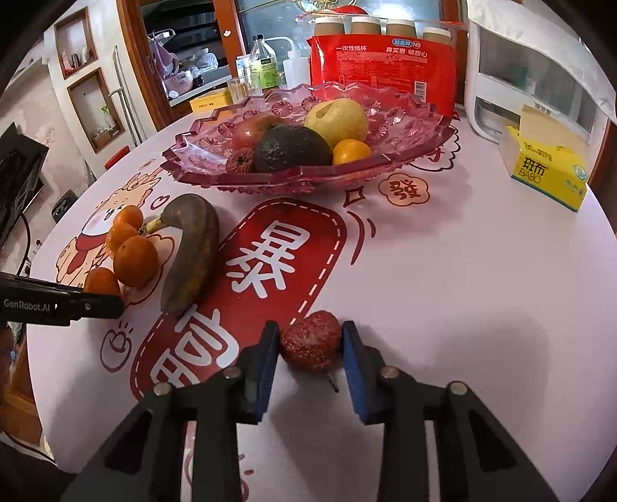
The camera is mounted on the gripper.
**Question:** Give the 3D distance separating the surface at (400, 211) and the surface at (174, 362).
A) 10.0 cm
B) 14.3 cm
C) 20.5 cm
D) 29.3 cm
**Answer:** C) 20.5 cm

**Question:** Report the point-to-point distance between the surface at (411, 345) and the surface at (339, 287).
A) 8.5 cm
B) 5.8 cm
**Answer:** B) 5.8 cm

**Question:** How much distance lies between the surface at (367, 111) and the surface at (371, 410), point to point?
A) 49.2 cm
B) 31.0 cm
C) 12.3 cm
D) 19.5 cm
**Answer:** B) 31.0 cm

